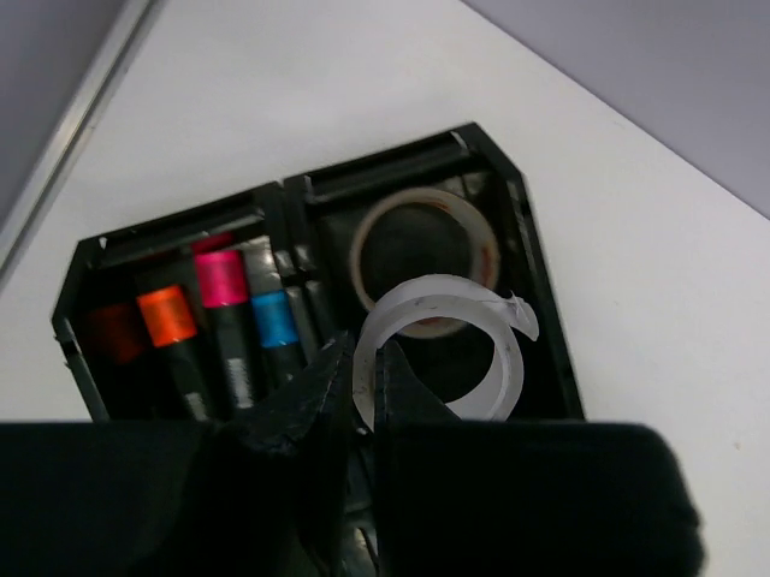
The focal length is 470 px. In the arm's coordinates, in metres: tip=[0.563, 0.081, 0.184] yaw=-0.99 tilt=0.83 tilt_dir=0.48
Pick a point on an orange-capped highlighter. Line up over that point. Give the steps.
Orange-capped highlighter: at (170, 321)
Going straight down, the gripper lands at: (350, 305)
Error right in the image: about -0.109 m
Error up in the image: about -0.010 m
Image right, in the arm's axes = (cos(yaw), sin(yaw)) = (cos(-0.99), sin(-0.99)) = (0.549, -0.836)
Image up, in the arm's axes = (-sin(yaw), cos(yaw)) = (0.836, 0.549)
Move = error right * image right + error up * image up = -0.109 * (0.549, -0.836) + (-0.010) * (0.836, 0.549) = (-0.068, 0.086) m
Target = tip + move = (0.563, 0.081) + (-0.068, 0.086) = (0.495, 0.167) m
Length of the move = sqrt((-0.068)^2 + 0.086^2) = 0.110 m
Lined up already (within 0.02 m)? 0.110 >= 0.02, so no
